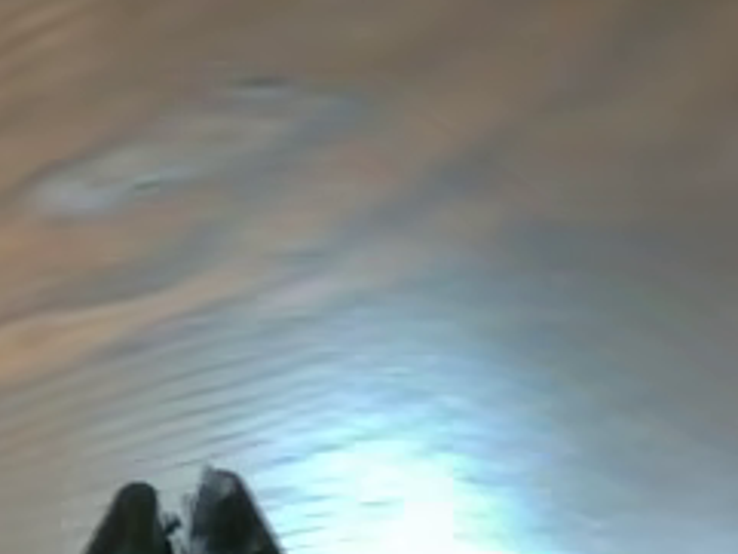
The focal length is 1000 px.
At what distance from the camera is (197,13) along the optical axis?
0.739 ft

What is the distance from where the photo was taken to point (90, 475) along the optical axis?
10.49 inches

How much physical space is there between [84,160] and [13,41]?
35mm

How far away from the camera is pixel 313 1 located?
0.22 m

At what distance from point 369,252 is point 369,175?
0.71 inches

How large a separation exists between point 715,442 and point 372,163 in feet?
0.31

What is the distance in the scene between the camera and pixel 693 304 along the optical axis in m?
0.23

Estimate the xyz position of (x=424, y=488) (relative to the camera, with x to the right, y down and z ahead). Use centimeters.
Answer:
(1.2, 5.0, 24.9)

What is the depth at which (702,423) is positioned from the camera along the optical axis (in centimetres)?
23.3

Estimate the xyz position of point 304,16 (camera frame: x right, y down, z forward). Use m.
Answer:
(-0.015, -0.058, 0.222)

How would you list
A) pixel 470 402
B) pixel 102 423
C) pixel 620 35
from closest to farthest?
1. pixel 620 35
2. pixel 470 402
3. pixel 102 423

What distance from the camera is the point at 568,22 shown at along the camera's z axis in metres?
0.21

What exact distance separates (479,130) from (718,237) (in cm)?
5.2

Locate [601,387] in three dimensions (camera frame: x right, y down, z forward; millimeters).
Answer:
(49, 24, 235)

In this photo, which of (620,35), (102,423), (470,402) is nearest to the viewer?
(620,35)

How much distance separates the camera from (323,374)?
246mm

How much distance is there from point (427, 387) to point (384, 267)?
0.098ft

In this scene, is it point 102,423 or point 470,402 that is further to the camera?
point 102,423

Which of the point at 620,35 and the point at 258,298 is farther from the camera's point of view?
the point at 258,298

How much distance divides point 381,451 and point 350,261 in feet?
0.16

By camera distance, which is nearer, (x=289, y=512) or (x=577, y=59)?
(x=577, y=59)

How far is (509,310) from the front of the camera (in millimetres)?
233

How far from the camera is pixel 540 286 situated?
0.756ft
